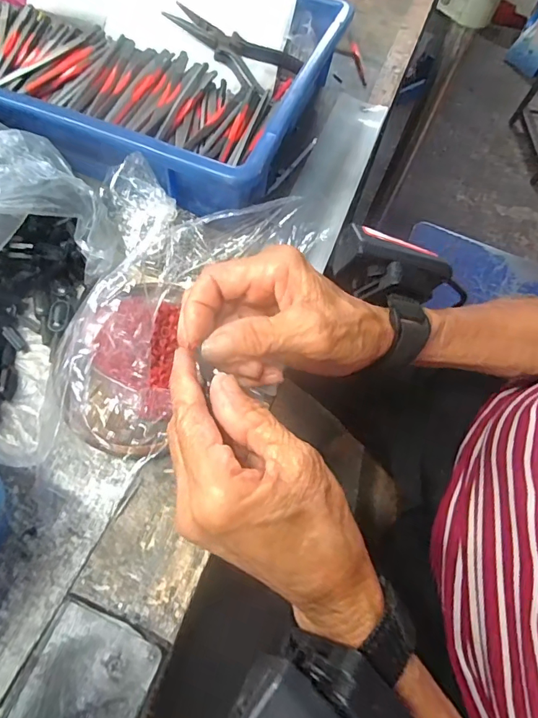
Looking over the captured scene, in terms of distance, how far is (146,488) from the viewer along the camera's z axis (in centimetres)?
28.2

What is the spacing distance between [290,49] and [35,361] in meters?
0.379

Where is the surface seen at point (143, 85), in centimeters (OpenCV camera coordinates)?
(-10.4, -22.7, 33.0)

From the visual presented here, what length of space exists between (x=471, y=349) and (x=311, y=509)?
16.2cm

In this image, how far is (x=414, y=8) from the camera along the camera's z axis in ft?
1.715

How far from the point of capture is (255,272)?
231 mm

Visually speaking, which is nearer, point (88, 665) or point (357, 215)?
point (88, 665)

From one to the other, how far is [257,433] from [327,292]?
0.083 meters

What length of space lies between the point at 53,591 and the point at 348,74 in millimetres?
522

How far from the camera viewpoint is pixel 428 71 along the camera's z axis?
1405 mm

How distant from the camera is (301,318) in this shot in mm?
225

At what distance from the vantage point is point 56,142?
31.9 centimetres

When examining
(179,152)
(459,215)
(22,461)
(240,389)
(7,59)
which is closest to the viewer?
(240,389)

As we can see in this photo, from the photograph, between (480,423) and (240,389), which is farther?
(480,423)

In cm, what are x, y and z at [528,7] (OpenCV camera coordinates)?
(99.7, -135.4, 154.6)

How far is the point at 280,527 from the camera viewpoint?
0.193 metres

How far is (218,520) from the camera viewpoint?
18.4cm

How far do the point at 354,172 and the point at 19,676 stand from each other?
40.6 cm

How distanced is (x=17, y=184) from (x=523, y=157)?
1576mm

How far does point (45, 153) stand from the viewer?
0.946ft

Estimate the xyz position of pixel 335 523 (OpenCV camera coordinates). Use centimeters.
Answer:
(2.7, 6.5, 20.3)

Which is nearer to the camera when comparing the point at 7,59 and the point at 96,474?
the point at 96,474

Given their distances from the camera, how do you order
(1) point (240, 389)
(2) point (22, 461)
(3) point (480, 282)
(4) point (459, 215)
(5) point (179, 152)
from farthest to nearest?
(4) point (459, 215), (3) point (480, 282), (5) point (179, 152), (2) point (22, 461), (1) point (240, 389)
